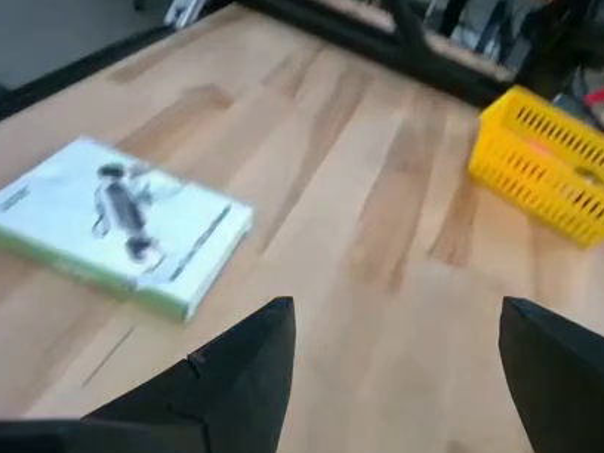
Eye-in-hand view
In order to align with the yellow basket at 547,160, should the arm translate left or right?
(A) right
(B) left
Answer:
A
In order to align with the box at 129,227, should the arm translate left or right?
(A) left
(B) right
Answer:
A
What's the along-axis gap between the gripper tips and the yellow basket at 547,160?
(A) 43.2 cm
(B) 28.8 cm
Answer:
B
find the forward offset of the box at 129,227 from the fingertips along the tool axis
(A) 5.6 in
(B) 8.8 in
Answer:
A
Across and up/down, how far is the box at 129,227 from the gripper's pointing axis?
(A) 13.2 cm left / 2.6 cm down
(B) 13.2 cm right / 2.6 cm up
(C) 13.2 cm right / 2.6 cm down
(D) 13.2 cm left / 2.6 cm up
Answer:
A
